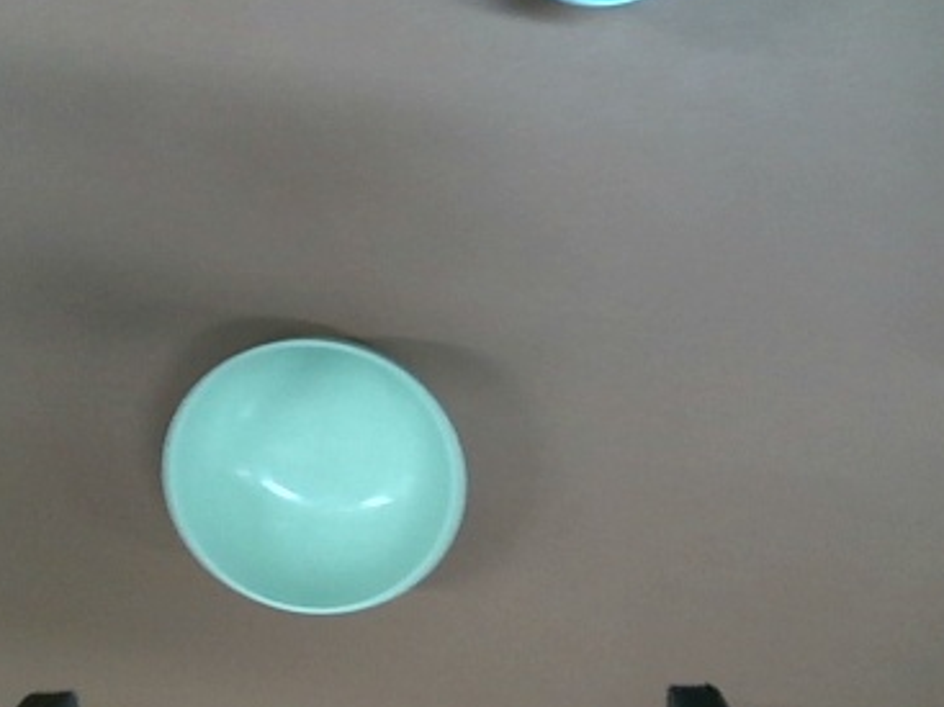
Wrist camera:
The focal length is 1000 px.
Question: to line up with the green bowl at pixel x=315, y=464, should the gripper go left or right?
Answer: left

Question: Determine whether a 40 cm forward translation of the gripper leaves the fingertips short of the point level with the green bowl at pixel x=315, y=464. (yes/no)
Answer: no

